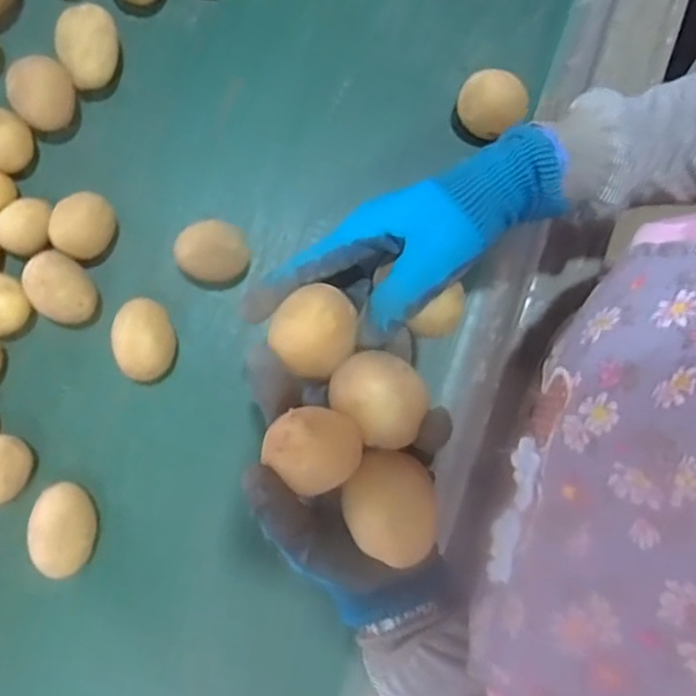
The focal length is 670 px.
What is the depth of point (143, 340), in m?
0.497
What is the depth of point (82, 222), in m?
0.502
